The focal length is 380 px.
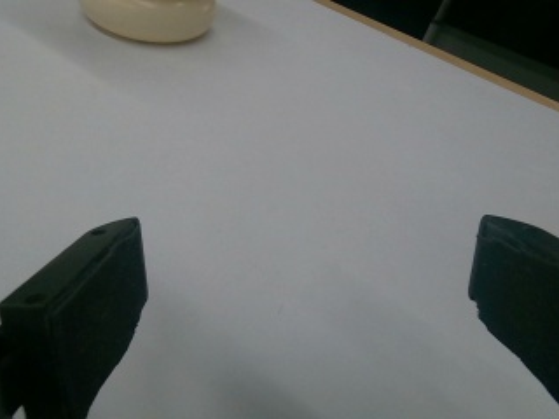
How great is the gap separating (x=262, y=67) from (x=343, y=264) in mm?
187

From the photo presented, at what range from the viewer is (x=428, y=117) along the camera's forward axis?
0.988ft

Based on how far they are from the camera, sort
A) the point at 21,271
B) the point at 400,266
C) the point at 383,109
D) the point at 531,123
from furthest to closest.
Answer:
the point at 531,123 > the point at 383,109 > the point at 400,266 > the point at 21,271

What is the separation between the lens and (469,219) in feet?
0.732

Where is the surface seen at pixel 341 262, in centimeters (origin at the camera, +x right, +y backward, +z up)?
(2.9, -17.7, -2.5)

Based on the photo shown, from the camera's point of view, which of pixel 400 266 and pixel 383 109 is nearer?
pixel 400 266

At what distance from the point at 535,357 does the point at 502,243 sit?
0.024 meters

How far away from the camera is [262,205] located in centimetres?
19.2

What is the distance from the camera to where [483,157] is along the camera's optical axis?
0.276 metres

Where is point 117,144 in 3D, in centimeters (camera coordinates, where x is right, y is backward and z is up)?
(-8.5, -19.8, 3.4)

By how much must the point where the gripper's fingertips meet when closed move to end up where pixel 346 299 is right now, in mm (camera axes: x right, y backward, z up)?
(21, -52, -32)

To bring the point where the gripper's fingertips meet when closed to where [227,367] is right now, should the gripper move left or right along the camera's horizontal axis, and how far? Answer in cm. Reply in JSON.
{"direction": "left", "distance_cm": 2.6}

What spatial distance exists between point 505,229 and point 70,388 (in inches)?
3.61

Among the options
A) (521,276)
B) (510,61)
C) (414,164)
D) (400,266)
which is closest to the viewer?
(521,276)

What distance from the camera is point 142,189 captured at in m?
0.180

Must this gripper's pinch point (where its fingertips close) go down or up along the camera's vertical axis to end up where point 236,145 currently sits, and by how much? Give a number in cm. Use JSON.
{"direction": "up", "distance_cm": 4.3}

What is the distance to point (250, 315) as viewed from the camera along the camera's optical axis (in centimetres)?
14.8

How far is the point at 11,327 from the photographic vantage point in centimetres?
5.8

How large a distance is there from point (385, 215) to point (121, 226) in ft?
0.502

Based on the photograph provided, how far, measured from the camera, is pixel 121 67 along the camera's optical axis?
25.0 cm

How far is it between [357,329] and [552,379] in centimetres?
8.7

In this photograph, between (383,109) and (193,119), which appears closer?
(193,119)

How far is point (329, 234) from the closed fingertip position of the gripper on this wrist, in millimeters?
78

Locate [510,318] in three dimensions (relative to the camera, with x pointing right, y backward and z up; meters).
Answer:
(0.050, -0.082, -0.024)

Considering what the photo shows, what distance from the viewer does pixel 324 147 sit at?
0.786 ft

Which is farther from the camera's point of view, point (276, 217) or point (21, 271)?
point (276, 217)

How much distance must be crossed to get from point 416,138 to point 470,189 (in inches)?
2.11
